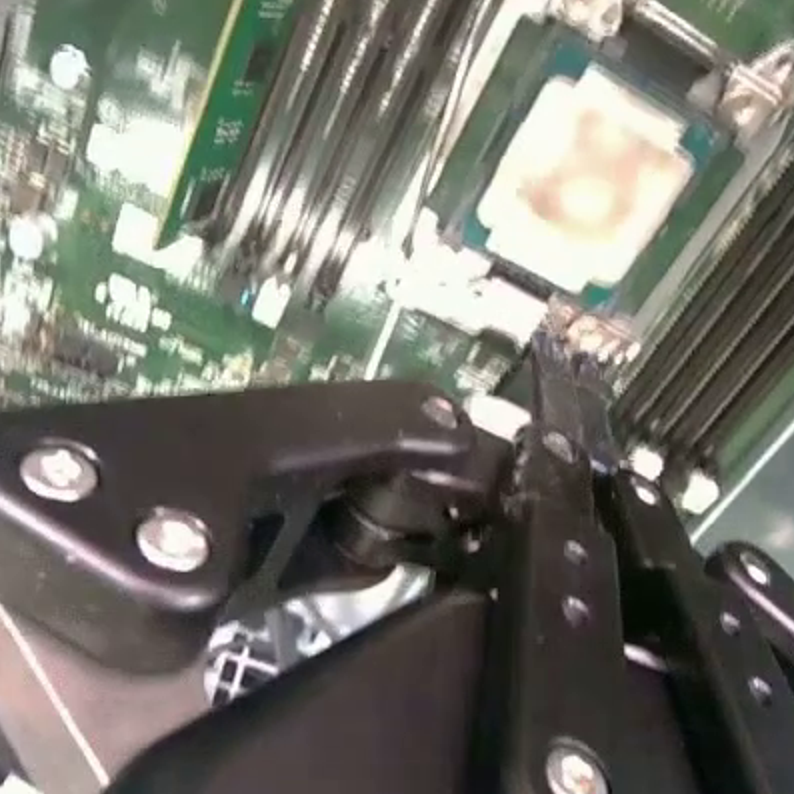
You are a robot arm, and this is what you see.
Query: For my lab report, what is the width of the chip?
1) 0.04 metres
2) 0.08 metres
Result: 1
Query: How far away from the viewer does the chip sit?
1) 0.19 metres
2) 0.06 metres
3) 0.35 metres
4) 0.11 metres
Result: 1
